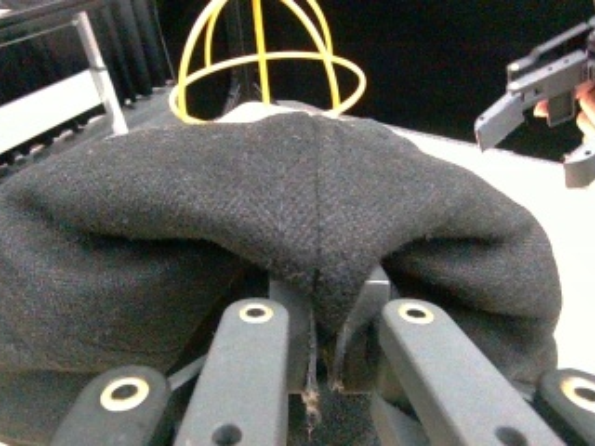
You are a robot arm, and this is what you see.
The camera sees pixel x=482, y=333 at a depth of 0.1 metres.
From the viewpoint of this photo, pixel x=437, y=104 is 1.5 metres away.
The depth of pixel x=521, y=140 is 1.4 metres.
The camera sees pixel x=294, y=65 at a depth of 1.7 metres.
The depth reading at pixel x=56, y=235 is 0.1 metres.
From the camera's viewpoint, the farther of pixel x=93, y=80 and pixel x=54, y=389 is pixel x=93, y=80.
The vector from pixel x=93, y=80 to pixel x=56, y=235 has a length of 1.9 metres.
